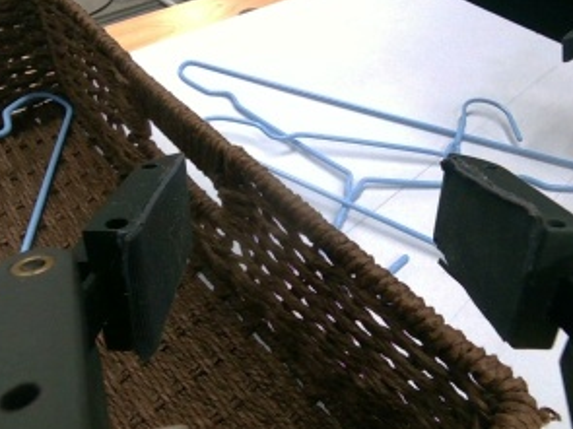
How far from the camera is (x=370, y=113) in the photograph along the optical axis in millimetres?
402

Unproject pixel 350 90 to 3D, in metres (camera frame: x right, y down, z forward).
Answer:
(0.064, -0.125, 0.425)

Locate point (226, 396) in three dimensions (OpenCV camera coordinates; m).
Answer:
(-0.032, 0.098, 0.223)

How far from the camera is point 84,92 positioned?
0.988 feet

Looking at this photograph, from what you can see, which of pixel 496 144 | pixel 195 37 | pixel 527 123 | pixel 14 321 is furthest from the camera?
pixel 195 37

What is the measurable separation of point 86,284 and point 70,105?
0.326m

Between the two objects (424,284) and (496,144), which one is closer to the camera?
(424,284)

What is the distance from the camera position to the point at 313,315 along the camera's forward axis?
7.41 inches

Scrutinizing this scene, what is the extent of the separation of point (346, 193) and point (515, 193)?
243 millimetres

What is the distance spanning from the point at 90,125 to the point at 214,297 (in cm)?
17.9

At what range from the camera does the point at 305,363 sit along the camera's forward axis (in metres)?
0.222

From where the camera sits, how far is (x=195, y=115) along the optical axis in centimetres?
20.4

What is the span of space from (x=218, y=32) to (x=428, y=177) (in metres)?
0.286

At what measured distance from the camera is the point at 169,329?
0.246 meters

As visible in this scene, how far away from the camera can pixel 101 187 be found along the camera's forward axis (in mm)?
308

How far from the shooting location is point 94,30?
24.1 cm

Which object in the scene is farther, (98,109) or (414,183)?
(414,183)
